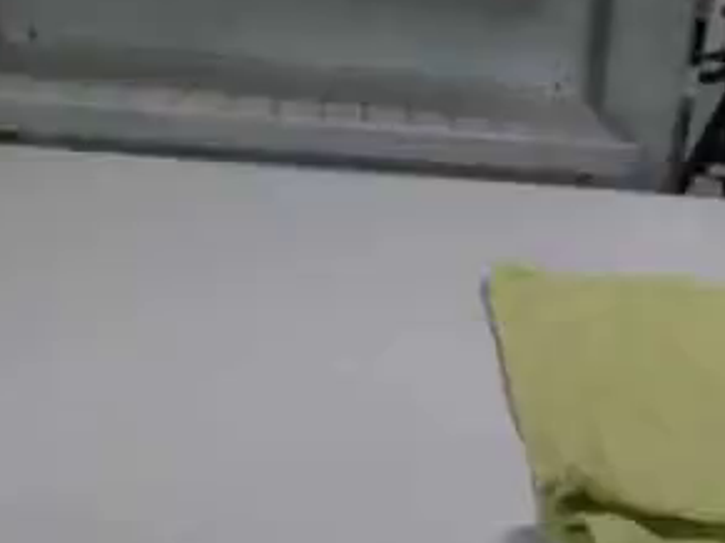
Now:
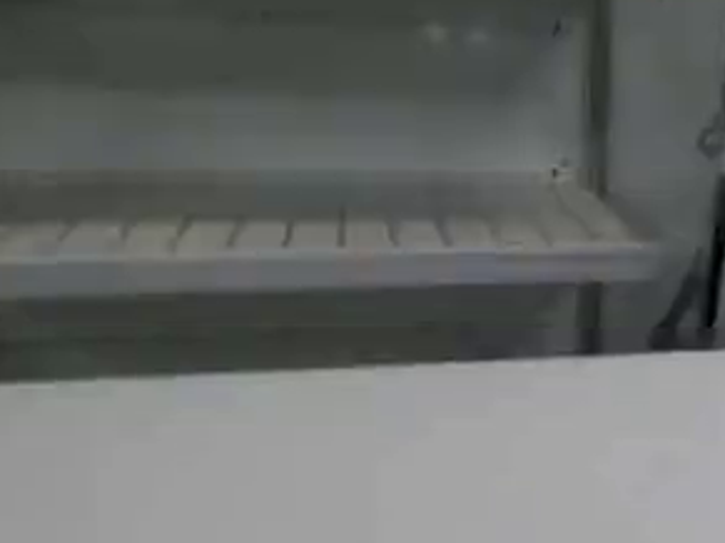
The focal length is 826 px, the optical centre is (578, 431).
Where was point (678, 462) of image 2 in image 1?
[595, 240]
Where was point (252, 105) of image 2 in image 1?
[295, 1]
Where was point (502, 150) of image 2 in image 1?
[512, 63]
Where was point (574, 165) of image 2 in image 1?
[575, 82]
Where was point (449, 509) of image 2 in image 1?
[433, 241]
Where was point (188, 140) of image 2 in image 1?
[236, 27]
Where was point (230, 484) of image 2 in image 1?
[288, 216]
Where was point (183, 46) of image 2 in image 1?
out of view
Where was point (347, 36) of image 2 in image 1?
out of view
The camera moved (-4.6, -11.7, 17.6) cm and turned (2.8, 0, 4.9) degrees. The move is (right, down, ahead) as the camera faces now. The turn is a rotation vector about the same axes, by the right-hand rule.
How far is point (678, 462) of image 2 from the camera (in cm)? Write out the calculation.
Match in image 1: (595, 240)
Lens distortion: small
Without the rotation = (595, 240) rotated by (-2.8, 0, -4.9) degrees = (580, 281)
Parallax in y = 281 - 462 = -181 px
Pixels from centre = 281 - 431 = -150 px
Depth = (focal length * move down - pixels from centre * move ahead) / parallax = (826 * (-11.7) - (-150) * 17.6) / (-181) = (-9664.2 - (-2640)) / (-181) = -7024.2 / (-181) = 38.8 cm
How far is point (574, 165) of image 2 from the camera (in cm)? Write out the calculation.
Match in image 1: (575, 82)
Lens distortion: small
Without the rotation = (575, 82) rotated by (-2.8, 0, -4.9) degrees = (548, 130)
Parallax in y = 130 - 165 = -35 px
Pixels from centre = 130 - 431 = -301 px
Depth = (focal length * move down - pixels from centre * move ahead) / parallax = (826 * (-11.7) - (-301) * 17.6) / (-35) = (-9664.2 - (-5297.6)) / (-35) = -4366.6 / (-35) = 124.8 cm
